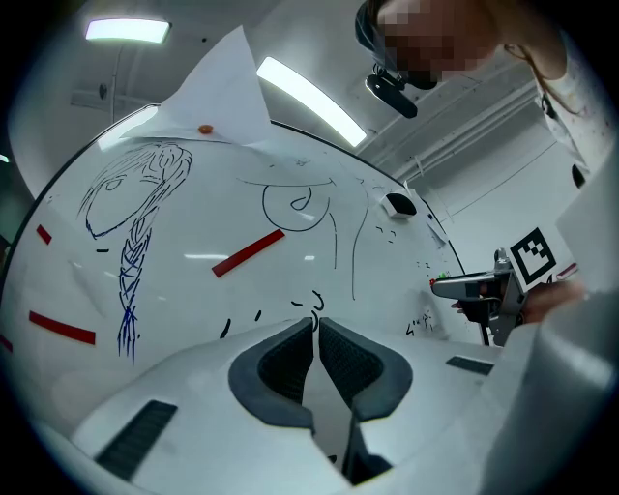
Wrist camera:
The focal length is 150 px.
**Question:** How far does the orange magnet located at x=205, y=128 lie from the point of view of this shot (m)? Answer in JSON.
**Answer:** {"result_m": 0.189}

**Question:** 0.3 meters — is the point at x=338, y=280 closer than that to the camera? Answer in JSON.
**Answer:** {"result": true}

